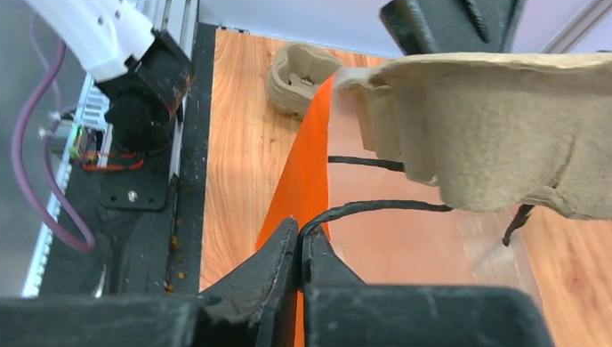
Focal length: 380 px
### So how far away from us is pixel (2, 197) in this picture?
41.0 centimeters

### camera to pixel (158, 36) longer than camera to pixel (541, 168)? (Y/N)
Y

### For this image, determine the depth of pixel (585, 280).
56.6 centimeters

